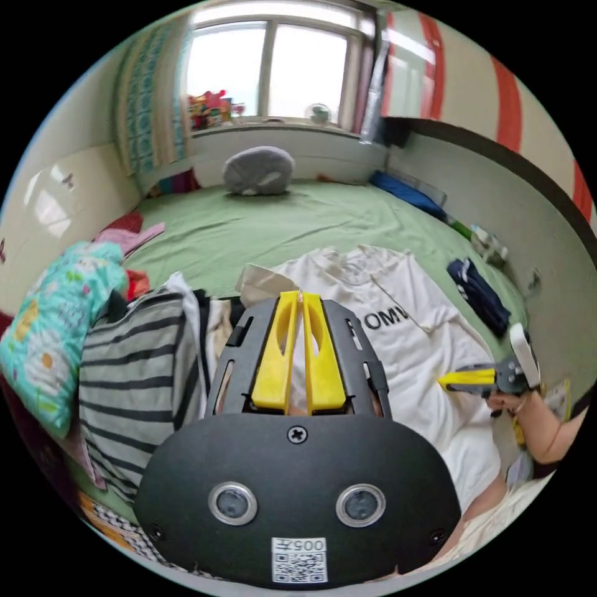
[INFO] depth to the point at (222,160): 0.89 m
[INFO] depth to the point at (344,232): 0.60 m
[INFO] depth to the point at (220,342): 0.23 m
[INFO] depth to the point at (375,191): 1.10 m
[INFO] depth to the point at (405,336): 0.33 m
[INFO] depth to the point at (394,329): 0.34 m
